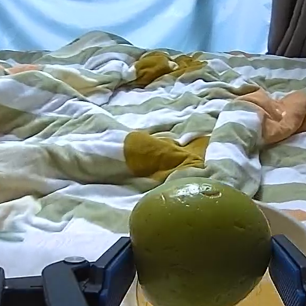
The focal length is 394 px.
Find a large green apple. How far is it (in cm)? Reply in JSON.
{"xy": [202, 249], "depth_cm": 11.9}
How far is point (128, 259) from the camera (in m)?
0.13
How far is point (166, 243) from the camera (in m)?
0.12
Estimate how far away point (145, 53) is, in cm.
122.0
